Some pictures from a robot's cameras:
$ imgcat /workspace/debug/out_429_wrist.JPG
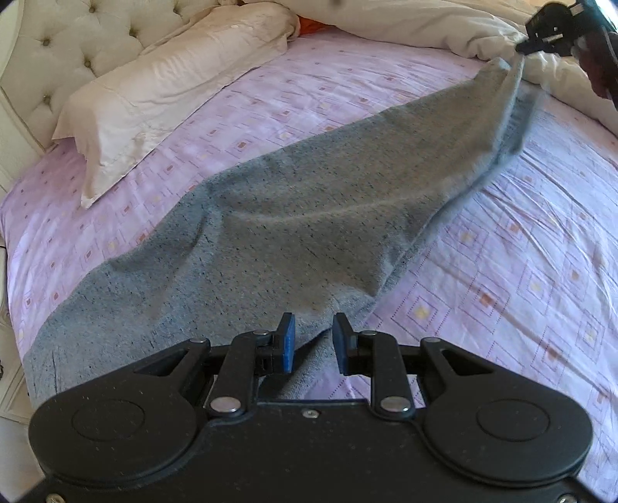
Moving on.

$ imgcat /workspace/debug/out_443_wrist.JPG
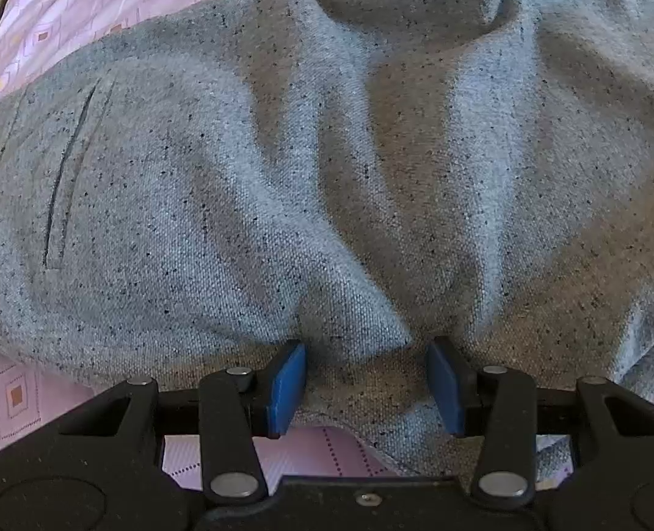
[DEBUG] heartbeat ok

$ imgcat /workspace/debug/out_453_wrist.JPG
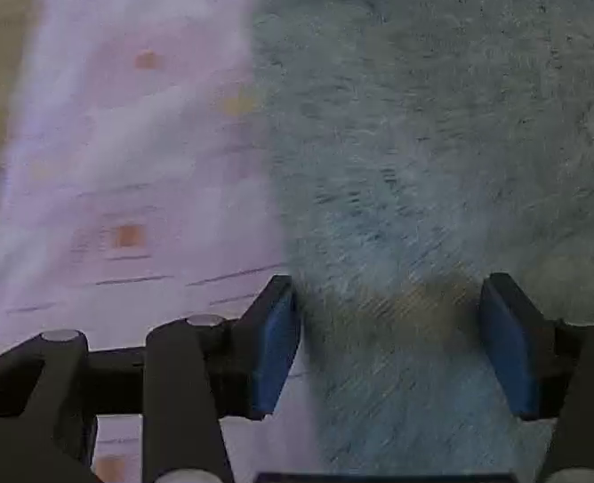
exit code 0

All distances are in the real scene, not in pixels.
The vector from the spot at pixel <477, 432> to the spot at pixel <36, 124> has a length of 8.3 inches.
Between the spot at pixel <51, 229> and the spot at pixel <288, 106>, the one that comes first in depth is the spot at pixel <288, 106>.
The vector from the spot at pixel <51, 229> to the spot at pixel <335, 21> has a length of 4.9 inches.
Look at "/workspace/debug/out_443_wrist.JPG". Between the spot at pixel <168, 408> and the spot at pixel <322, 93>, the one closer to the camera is the spot at pixel <168, 408>.
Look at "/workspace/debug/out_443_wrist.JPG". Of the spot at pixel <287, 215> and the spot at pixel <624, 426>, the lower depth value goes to the spot at pixel <624, 426>.
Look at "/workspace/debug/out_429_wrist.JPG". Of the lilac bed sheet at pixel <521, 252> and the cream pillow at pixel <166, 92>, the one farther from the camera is the cream pillow.
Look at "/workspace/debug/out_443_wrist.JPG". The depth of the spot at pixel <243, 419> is 3.2 inches.
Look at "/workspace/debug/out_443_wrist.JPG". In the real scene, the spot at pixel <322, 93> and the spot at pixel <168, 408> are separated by 5.2 inches, point to point.
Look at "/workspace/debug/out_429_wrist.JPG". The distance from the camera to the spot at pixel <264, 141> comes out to 13.5 inches.
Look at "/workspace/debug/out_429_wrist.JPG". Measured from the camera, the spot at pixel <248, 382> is 2.7 inches away.
